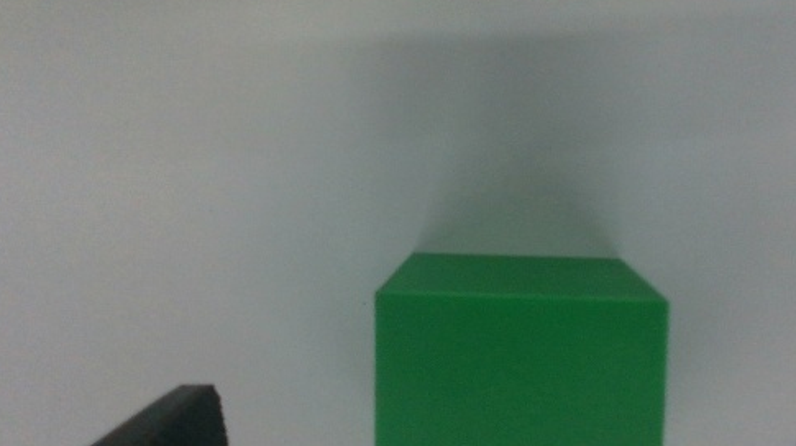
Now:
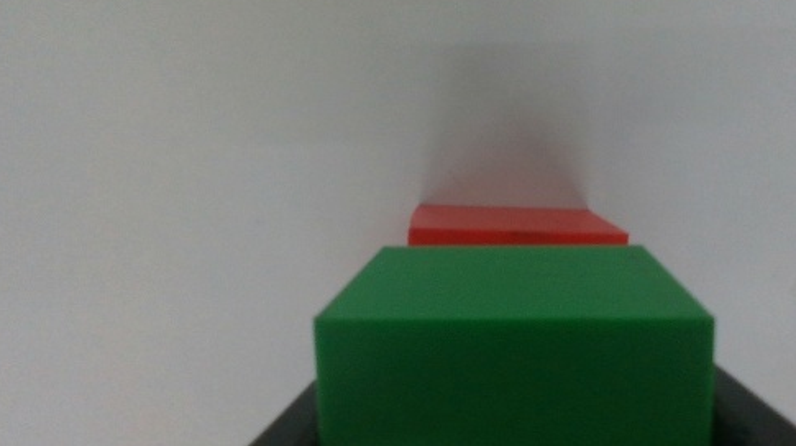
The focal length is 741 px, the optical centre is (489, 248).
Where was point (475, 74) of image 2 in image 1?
out of view
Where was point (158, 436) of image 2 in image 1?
out of view
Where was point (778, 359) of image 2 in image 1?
out of view
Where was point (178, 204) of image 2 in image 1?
out of view
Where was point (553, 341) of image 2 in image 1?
moved
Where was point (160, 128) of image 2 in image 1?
out of view
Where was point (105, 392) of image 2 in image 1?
out of view
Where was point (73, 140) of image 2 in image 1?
out of view
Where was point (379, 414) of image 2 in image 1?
moved
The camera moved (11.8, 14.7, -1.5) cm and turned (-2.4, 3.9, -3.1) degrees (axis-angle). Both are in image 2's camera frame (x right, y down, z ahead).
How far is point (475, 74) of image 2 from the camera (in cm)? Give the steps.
Match in image 1: out of view, so can't triangulate
Estimated depth ≈ 20.2 cm
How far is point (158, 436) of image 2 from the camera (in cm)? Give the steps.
Match in image 1: out of view, so can't triangulate
Estimated depth ≈ 21.7 cm
